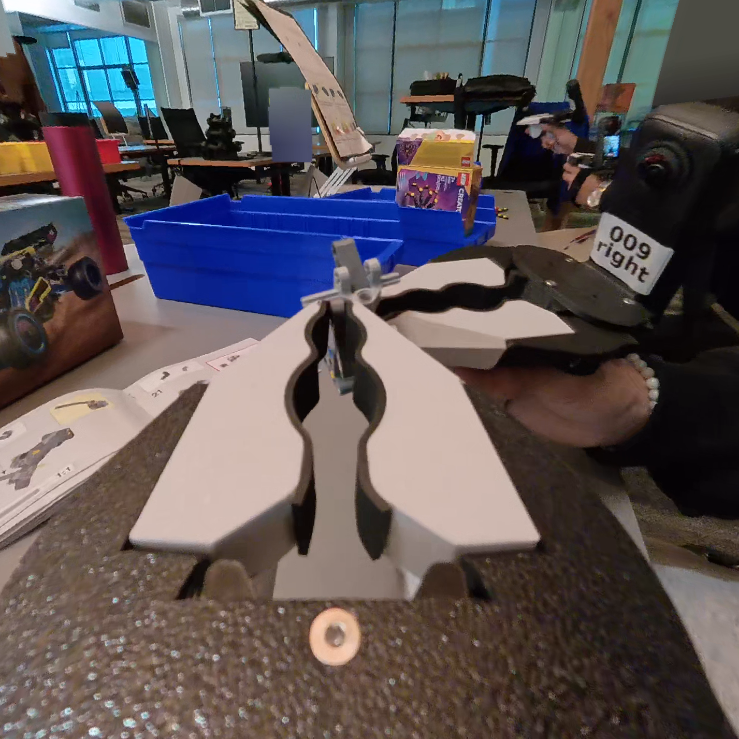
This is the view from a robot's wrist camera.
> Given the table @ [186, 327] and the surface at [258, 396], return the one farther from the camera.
The table @ [186, 327], it's more distant.
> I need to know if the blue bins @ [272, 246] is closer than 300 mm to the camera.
No
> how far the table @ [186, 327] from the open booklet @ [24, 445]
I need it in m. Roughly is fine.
Around 0.22 m.
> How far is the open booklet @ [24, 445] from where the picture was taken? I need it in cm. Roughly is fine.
About 26 cm.
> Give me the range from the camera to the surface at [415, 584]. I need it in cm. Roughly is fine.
Roughly 8 cm from the viewpoint.
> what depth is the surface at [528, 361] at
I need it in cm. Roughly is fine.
About 18 cm from the camera.
